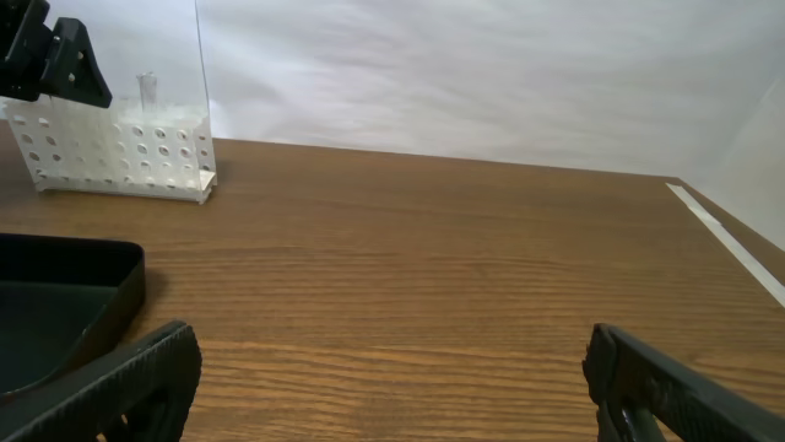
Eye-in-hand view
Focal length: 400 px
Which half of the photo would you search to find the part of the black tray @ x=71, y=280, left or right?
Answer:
Left.
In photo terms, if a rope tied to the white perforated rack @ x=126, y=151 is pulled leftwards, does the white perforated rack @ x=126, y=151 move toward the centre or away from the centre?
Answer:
Away from the centre.
